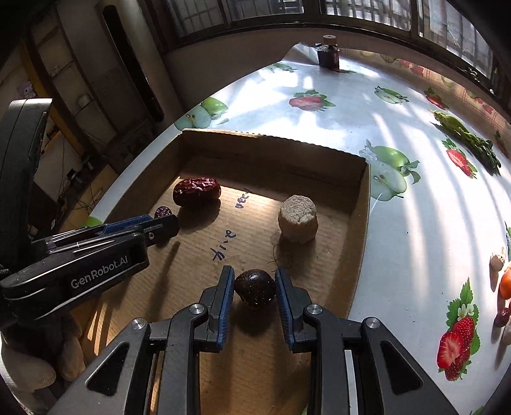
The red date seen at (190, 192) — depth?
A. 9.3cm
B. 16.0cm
B
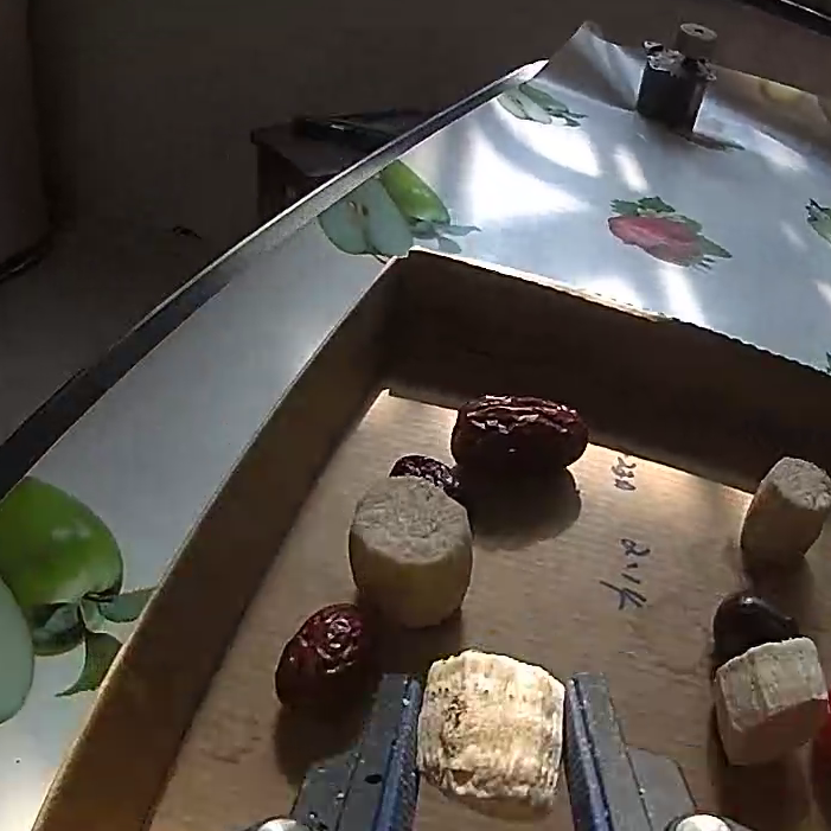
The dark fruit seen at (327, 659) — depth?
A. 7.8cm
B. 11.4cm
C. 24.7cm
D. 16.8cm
D
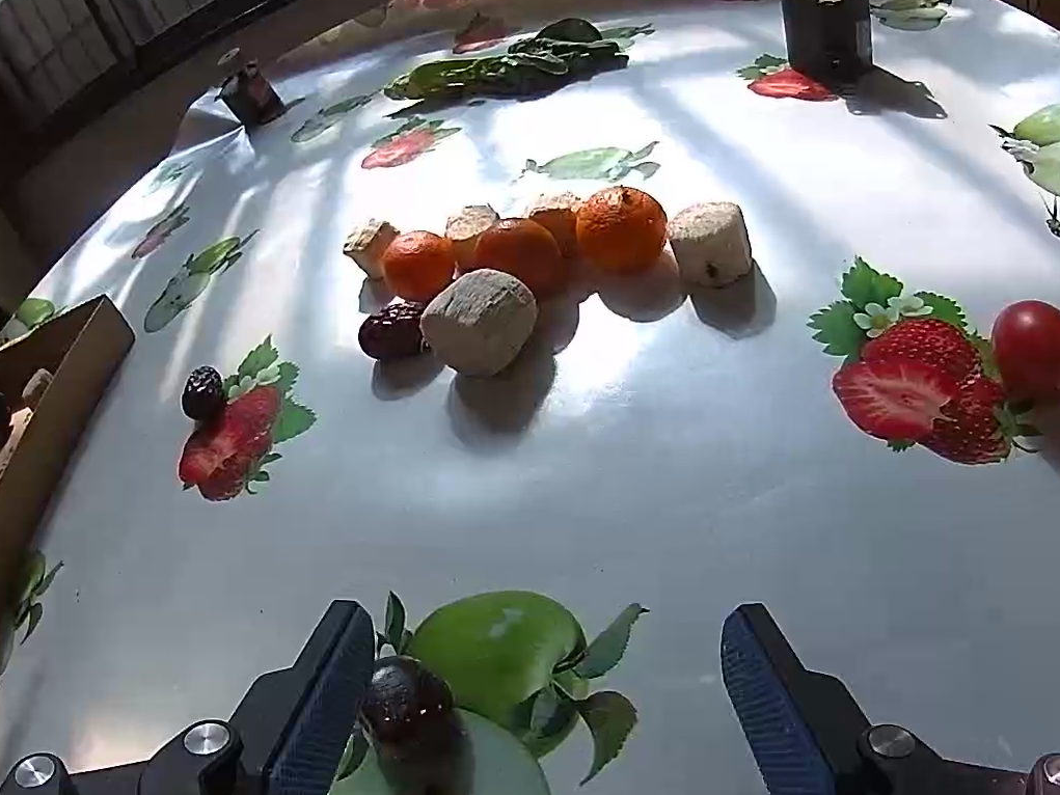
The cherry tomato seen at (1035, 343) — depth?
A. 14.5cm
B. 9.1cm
A
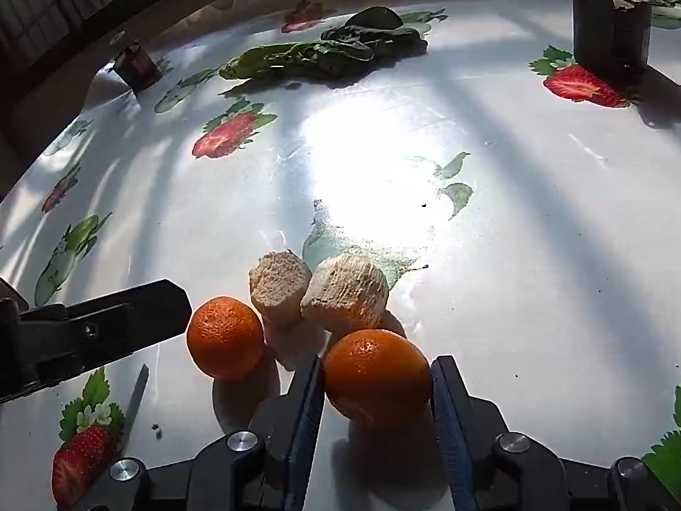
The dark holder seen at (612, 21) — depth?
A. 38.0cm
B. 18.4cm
B
